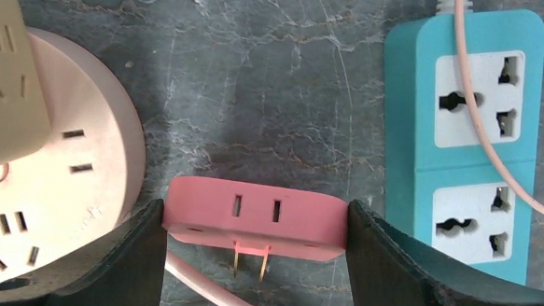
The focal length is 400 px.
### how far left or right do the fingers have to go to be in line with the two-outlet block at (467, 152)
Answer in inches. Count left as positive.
-3.1

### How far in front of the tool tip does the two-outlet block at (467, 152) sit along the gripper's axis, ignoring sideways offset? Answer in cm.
1.7

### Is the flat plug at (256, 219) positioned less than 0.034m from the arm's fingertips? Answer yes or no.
Yes

